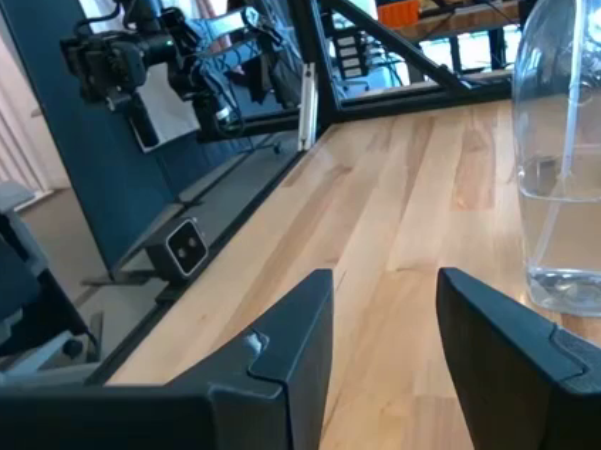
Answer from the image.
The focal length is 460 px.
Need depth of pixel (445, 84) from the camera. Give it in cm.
69.7cm
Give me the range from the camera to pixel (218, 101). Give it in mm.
911mm
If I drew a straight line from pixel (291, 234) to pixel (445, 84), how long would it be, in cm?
39.3cm
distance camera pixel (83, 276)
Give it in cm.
266.8cm
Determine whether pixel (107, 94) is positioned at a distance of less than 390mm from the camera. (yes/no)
no
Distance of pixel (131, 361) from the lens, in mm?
382mm
